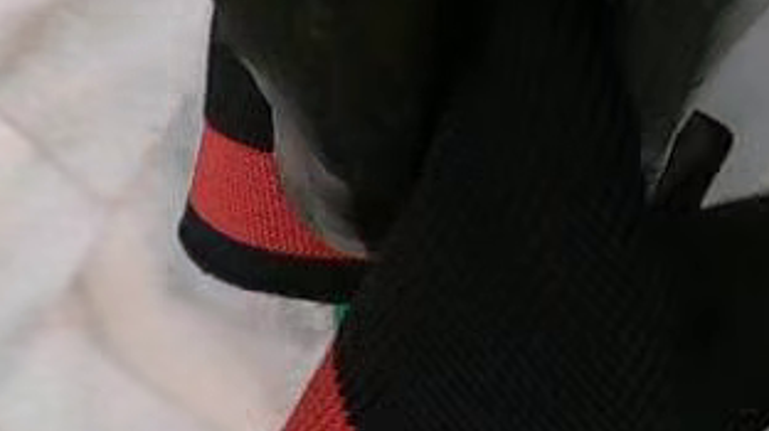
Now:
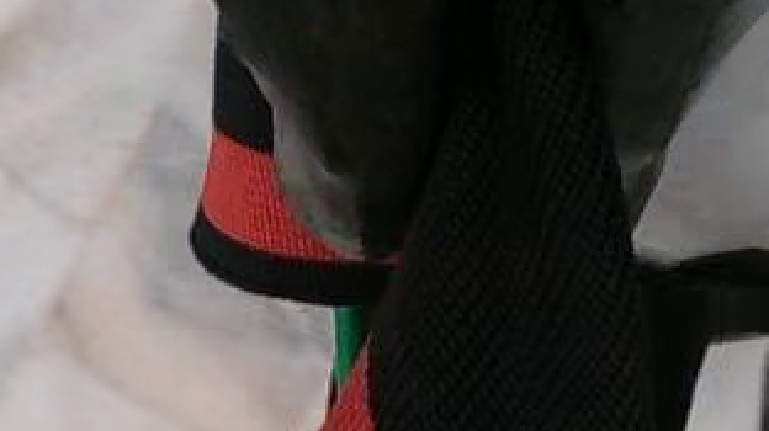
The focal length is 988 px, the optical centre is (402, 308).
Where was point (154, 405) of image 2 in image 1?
[164, 390]
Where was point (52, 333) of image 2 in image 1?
[69, 310]
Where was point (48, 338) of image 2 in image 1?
[63, 314]
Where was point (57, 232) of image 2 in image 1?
[81, 210]
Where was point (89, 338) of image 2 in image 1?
[105, 318]
